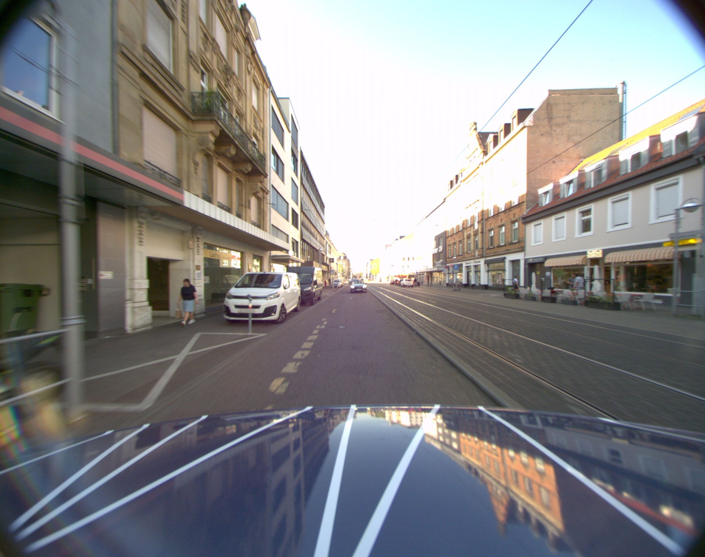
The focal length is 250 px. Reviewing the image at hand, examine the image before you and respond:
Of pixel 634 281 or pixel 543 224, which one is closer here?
pixel 634 281

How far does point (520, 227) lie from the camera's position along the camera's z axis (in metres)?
24.9

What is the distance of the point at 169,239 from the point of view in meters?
8.98

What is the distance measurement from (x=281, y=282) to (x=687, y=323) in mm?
15102

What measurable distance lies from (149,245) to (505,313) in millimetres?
13927

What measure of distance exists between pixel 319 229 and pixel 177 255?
114 feet

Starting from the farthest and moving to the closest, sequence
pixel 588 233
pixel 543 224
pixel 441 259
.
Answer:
pixel 441 259 → pixel 543 224 → pixel 588 233

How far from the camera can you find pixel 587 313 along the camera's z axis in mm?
11617

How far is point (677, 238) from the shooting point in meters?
11.4

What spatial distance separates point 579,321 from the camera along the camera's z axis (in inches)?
345

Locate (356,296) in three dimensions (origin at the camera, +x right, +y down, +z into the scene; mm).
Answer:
(301, 1399, 23524)

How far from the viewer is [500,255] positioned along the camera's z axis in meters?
28.2

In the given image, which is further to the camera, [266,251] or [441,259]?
[441,259]

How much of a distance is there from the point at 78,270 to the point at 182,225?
11.3 ft

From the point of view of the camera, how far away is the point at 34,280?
6485 millimetres

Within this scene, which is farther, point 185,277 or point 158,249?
point 185,277

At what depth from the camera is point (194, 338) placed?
709 centimetres

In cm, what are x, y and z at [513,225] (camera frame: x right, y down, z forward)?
(1683, -584, 2615)

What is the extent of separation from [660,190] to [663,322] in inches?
365

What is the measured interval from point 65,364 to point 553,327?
10.8 meters

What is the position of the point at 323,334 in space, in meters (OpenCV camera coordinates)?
(-0.93, 1.62, 7.62)

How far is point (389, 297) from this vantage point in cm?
2044

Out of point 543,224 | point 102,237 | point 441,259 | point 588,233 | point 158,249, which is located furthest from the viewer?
point 441,259
